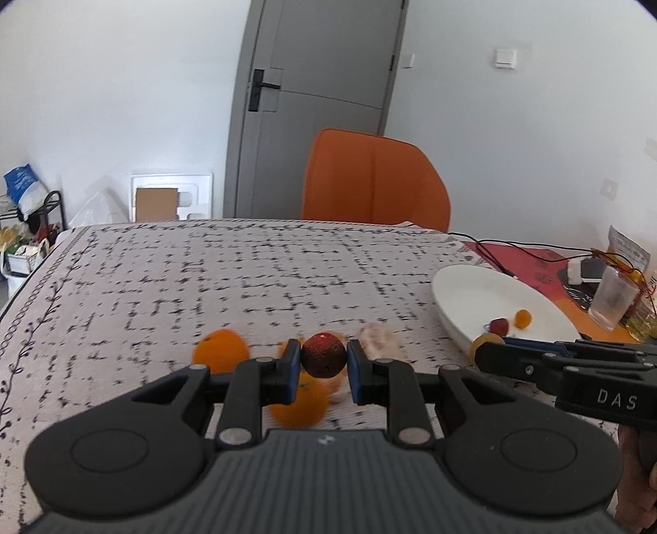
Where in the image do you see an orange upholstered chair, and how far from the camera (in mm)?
[373, 180], 817 mm

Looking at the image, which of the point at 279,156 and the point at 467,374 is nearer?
the point at 467,374

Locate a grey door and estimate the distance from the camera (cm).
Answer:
(320, 82), 141.7 cm

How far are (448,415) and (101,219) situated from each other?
1.62m

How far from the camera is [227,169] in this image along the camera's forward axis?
4.941ft

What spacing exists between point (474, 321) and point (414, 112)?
1.43 metres

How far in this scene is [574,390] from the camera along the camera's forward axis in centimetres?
9.1

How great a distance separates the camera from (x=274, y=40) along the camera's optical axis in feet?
4.00

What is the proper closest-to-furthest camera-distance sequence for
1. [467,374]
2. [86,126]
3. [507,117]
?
[467,374] < [507,117] < [86,126]

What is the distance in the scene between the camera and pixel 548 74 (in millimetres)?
647

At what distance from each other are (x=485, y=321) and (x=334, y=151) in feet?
1.80

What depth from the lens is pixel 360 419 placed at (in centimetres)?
19.8

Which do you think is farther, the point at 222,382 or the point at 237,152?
the point at 237,152

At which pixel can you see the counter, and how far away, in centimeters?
(164, 279), 29.6 centimeters

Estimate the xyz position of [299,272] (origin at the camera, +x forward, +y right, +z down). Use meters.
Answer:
(0.357, -0.030, -0.002)

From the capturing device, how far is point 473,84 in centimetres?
98.4

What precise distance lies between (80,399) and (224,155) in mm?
1548

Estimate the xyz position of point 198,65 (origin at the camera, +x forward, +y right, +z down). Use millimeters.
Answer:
(1175, -638, -1054)

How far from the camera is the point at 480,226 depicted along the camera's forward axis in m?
1.07

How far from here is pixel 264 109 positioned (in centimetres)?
140.8
